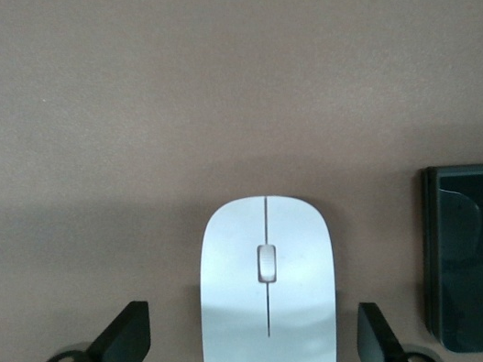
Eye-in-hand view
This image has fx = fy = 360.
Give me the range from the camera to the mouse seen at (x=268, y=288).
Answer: 0.144 metres
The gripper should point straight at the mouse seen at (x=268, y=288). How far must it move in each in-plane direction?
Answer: 0.007 metres to the right; 0.024 metres up
